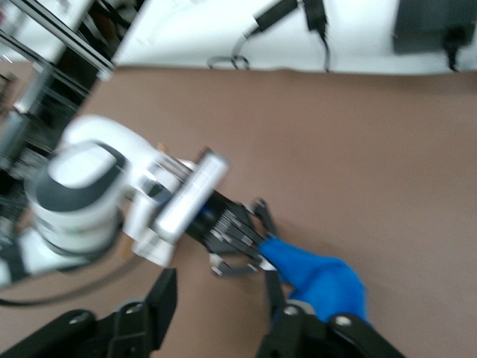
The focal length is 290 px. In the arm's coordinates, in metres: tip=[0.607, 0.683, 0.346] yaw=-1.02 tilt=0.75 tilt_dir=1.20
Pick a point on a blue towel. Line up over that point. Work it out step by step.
Blue towel: pixel (323, 283)
Where the gripper would land: (308, 300)
Offset right in the image ≈ 0.016 m
Offset up in the image ≈ 0.016 m
Image right, in the arm's axes = (cos(yaw), sin(yaw)) = (cos(-1.02), sin(-1.02)) = (0.523, -0.852)
Image up, in the arm's axes = (-sin(yaw), cos(yaw)) = (0.852, 0.523)
Move = offset right × image right + offset up × image up = 0.016 × (0.523, -0.852) + 0.016 × (0.852, 0.523) = (0.022, -0.005) m
Target = tip + move = (0.607, 0.683) + (0.022, -0.005) = (0.629, 0.678) m
Length of the move = √(0.022² + (-0.005)²) = 0.023 m
Lined up to begin with (within 0.02 m)? 0.023 ≥ 0.02, so no
